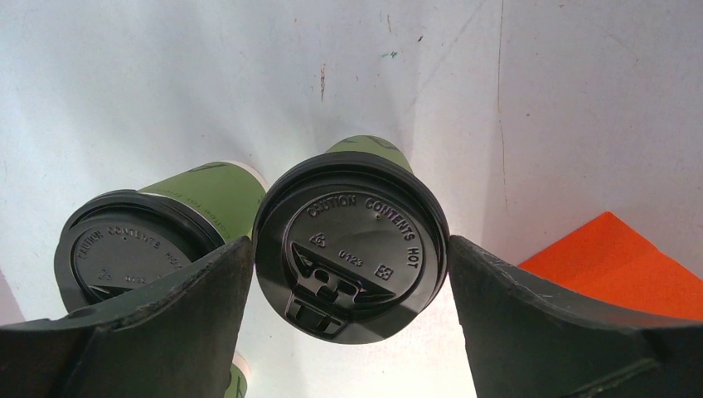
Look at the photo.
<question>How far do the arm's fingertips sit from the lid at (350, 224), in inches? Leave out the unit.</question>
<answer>0.5</answer>
